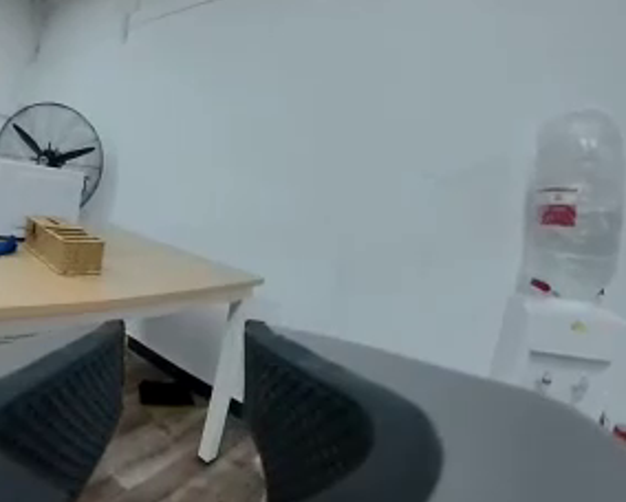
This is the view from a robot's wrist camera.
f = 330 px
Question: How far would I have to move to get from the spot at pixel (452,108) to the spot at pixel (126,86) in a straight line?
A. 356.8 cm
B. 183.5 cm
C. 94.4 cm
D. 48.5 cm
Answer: B.

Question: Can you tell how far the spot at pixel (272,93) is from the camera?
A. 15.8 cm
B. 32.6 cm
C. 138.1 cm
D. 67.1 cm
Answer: C.

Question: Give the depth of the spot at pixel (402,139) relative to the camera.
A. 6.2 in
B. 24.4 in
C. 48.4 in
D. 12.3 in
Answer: C.

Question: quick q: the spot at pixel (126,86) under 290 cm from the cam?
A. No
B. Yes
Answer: B.

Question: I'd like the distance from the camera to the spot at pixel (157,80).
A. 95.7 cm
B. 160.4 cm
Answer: B.

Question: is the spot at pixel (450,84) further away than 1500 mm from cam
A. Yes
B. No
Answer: B.

